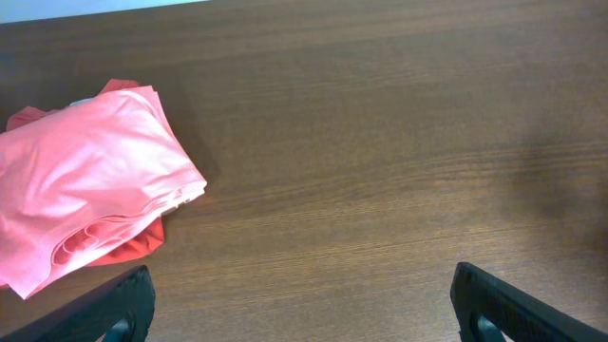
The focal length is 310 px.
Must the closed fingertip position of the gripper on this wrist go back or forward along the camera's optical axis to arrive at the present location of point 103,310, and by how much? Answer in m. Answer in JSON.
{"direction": "back", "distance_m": 0.023}

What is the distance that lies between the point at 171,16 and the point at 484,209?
582mm

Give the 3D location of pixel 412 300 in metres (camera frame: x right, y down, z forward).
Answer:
(0.117, 0.140, 0.334)

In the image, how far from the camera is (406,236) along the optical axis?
36.4cm

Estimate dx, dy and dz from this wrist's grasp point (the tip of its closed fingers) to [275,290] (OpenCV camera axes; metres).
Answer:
(-0.032, 0.097, 0.245)

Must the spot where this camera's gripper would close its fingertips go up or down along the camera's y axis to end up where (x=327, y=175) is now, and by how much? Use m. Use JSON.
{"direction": "up", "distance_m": 0.029}

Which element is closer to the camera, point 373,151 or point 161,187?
point 161,187

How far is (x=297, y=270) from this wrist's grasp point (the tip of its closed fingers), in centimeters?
26.6

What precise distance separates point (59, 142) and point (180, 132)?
0.462 feet

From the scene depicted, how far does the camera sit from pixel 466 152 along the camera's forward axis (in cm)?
41.2

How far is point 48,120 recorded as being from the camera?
340 millimetres

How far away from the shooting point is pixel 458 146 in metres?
0.416

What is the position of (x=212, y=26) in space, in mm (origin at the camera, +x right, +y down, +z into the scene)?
(-160, -251, 530)

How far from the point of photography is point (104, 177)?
1.072 ft

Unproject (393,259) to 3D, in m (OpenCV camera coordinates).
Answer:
(0.102, 0.101, 0.353)

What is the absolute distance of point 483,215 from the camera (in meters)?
0.373

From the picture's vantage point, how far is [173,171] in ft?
1.193

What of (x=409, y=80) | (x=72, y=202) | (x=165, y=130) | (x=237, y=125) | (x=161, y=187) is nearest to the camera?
(x=72, y=202)

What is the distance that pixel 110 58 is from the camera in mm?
500

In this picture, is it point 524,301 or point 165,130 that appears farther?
point 165,130

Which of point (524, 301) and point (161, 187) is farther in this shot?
point (161, 187)

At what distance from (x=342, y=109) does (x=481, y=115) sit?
0.198m

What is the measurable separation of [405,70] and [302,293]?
35.9 cm

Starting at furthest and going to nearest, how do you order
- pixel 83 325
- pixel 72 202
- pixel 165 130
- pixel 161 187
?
pixel 165 130 → pixel 161 187 → pixel 72 202 → pixel 83 325

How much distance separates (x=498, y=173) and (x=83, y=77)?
0.625 meters

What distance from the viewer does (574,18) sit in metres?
0.523

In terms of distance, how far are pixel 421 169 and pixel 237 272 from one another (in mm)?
261
